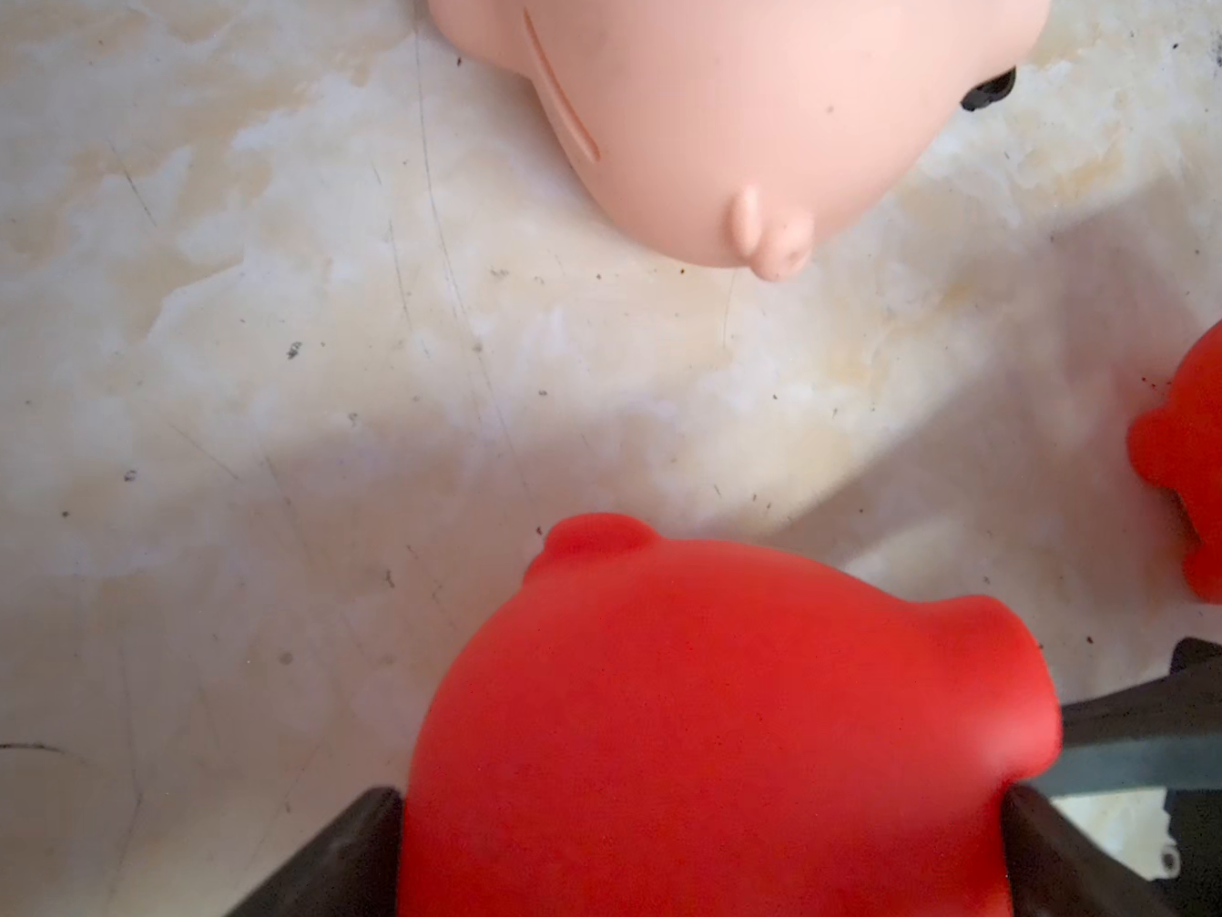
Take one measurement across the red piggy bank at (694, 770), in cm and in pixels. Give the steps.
True size ≈ 8.9 cm
Endpoints: (412, 770), (1040, 770)
Size in pixels = 1040 − 412 = 628 px
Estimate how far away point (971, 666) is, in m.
0.090
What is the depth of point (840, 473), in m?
0.196
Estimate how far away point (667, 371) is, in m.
0.180
